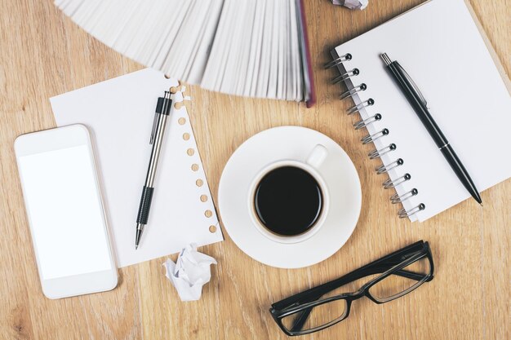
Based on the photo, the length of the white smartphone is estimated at 0.14 metres.
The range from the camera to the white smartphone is 0.55 metres.
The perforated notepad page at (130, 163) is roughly 0.08 metres across.
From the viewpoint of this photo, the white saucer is 0.53 metres away.
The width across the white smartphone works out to 0.06 metres.
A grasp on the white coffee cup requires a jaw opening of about 0.06 metres.
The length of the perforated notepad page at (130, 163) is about 0.15 metres.
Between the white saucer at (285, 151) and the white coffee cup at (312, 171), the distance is 0.04 metres.
